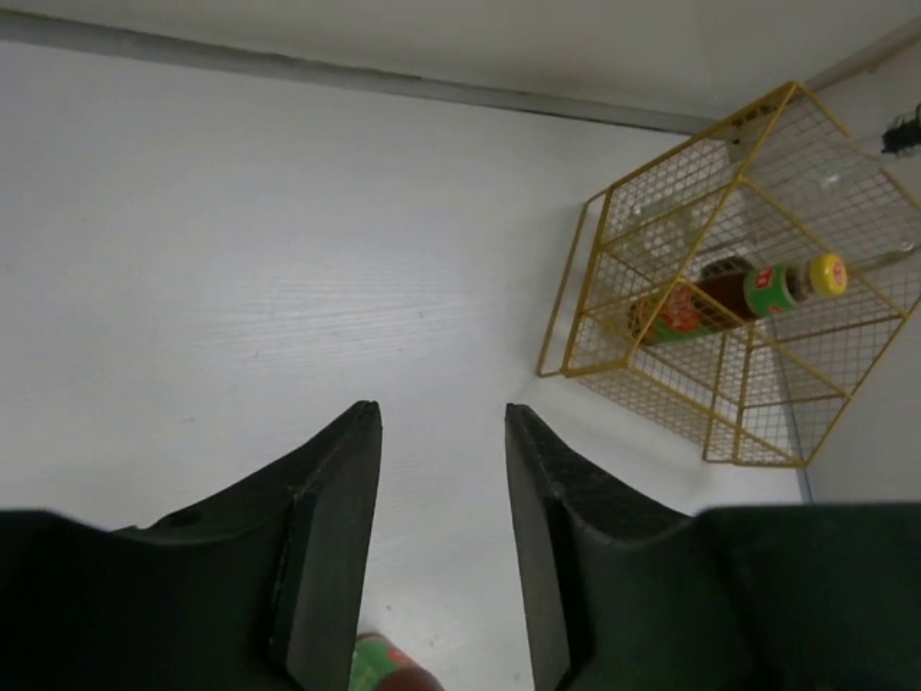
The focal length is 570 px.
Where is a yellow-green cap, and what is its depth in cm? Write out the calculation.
Position in the image: (826, 267)
Opposite edges: (828, 254), (828, 297)
Apparent size = 297 - 254 = 43 px
Real size ≈ 3.3 cm
Distance = focal length × real size / apparent size = 570 × 3.3 / 43 = 43.7 cm
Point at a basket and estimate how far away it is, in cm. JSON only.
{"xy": [756, 392], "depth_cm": 70.8}
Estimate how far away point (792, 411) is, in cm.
74.4
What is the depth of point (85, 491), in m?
0.360
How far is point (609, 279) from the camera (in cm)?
59.1
